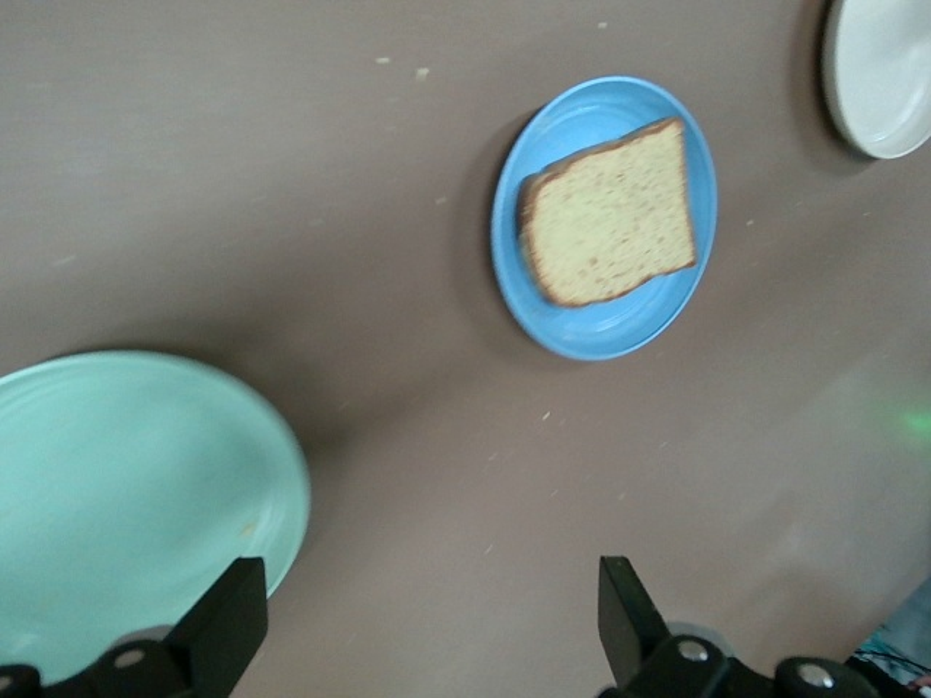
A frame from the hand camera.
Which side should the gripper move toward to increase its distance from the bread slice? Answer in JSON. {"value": "left"}
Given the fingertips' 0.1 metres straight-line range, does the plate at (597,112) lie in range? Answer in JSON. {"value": false}
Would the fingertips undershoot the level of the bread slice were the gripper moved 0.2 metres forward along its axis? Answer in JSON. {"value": true}
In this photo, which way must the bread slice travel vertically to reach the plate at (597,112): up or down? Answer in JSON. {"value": "up"}
